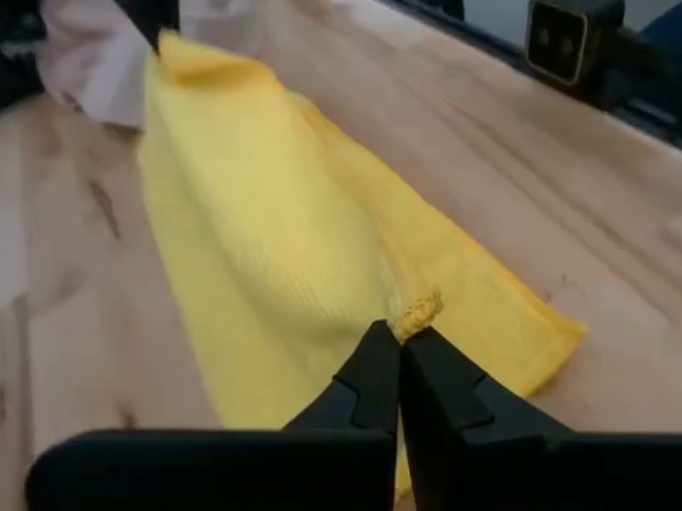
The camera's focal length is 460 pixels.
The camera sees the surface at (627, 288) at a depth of 20 cm.
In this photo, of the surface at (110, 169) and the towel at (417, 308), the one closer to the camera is the towel at (417, 308).
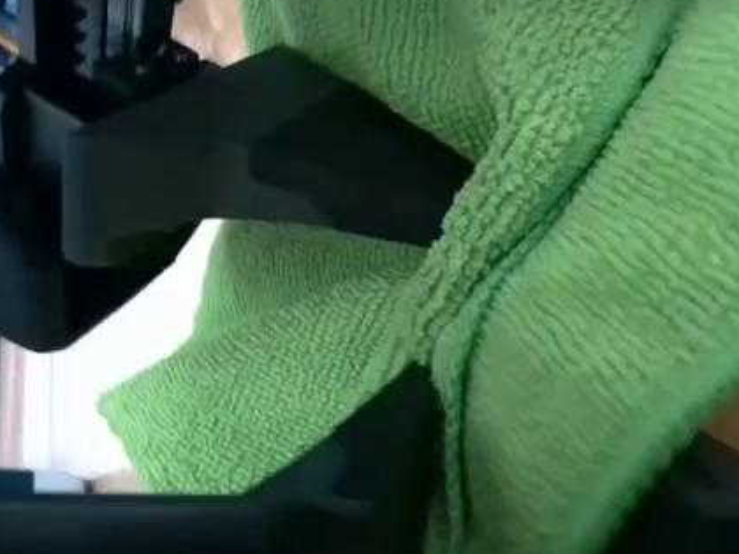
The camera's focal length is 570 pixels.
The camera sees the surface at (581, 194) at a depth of 8 cm.
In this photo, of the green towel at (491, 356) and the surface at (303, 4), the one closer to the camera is the green towel at (491, 356).
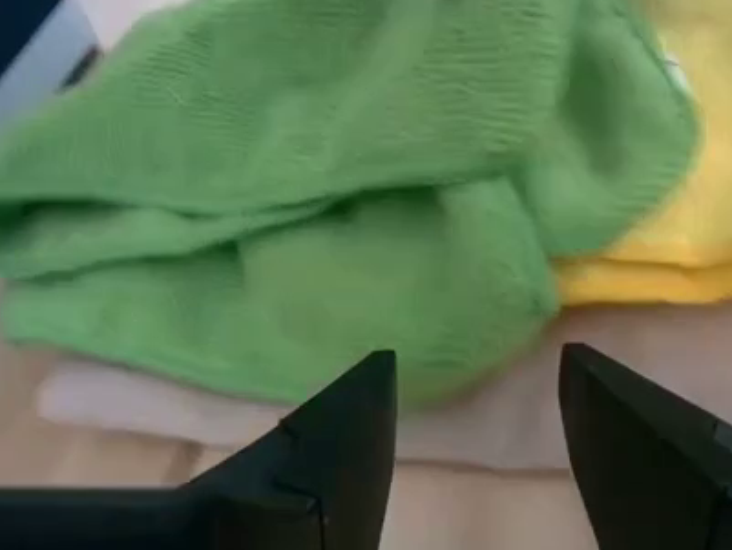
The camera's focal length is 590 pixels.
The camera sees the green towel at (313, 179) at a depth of 15 cm.
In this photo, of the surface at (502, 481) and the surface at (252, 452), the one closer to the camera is the surface at (252, 452).
